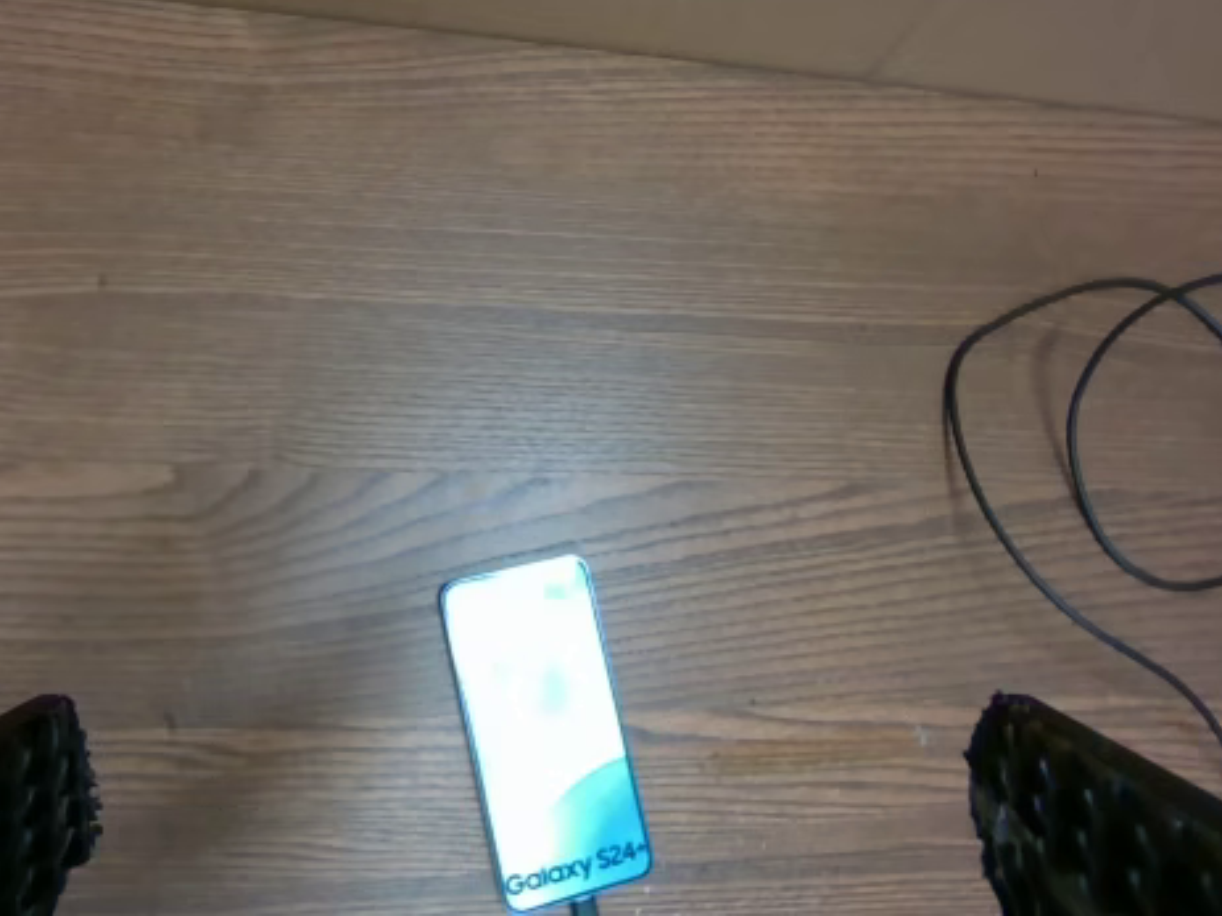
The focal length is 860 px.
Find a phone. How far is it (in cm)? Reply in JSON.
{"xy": [521, 621], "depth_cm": 42.5}
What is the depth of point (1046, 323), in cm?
52.9
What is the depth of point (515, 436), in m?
0.452
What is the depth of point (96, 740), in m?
0.389
